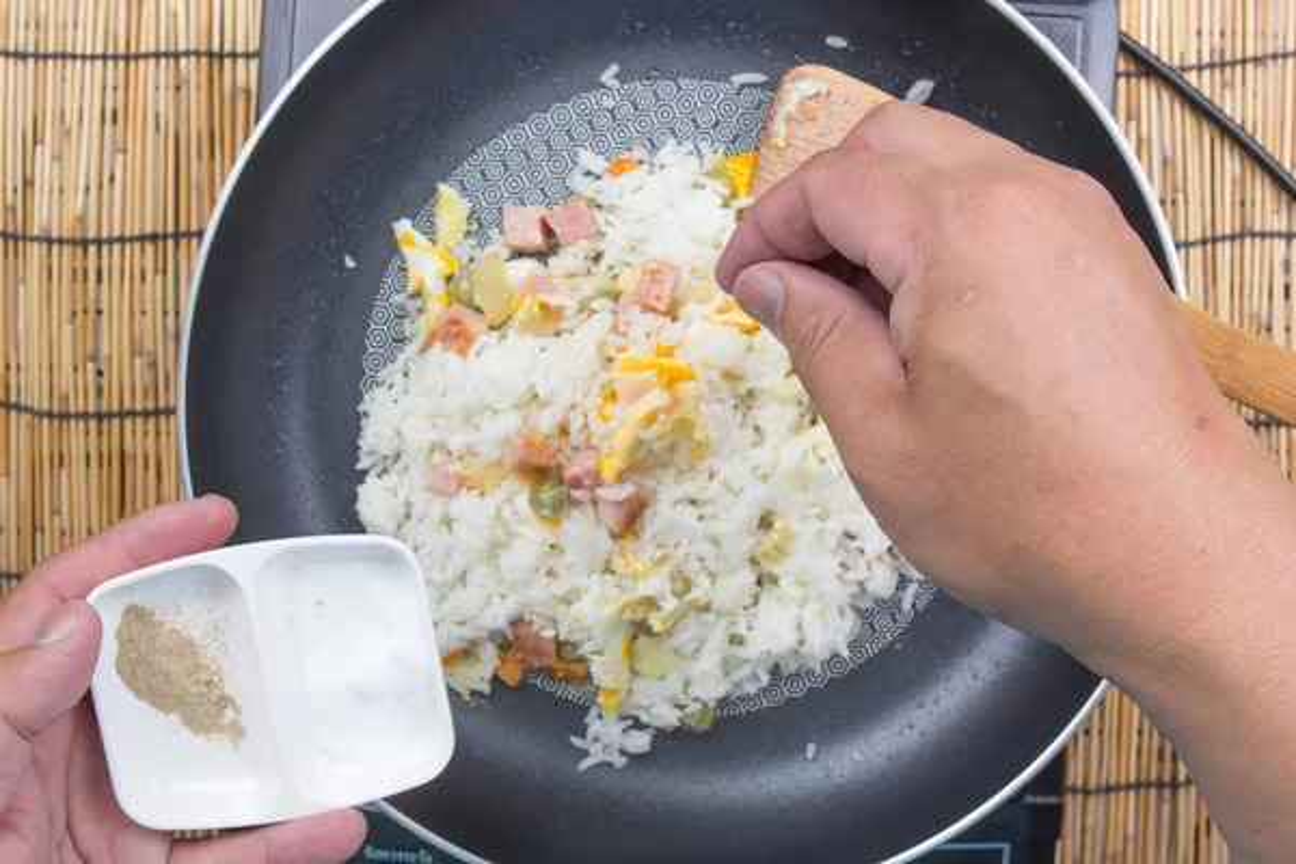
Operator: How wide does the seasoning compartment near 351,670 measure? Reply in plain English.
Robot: I'd say 42 millimetres.
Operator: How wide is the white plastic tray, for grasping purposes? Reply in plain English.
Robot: Just about 84 millimetres.
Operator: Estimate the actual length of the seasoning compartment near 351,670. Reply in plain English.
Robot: That's around 65 millimetres.
